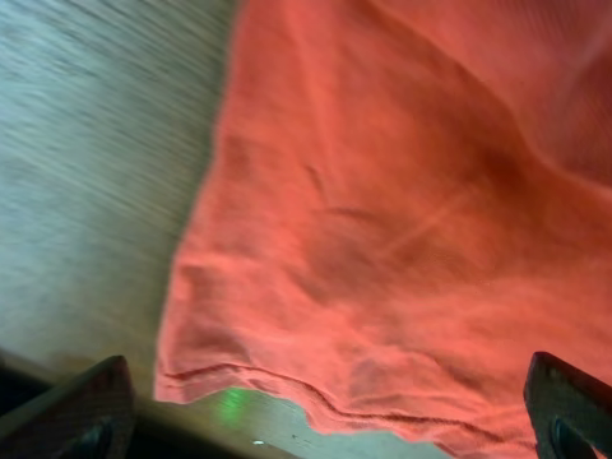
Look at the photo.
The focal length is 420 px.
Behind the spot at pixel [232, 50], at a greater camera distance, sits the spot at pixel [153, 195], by 3.2 centimeters.
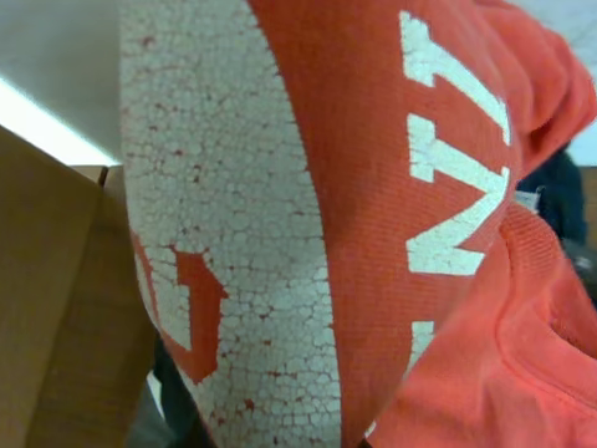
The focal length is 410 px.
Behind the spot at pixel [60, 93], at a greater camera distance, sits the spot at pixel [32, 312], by 5.6 centimeters.
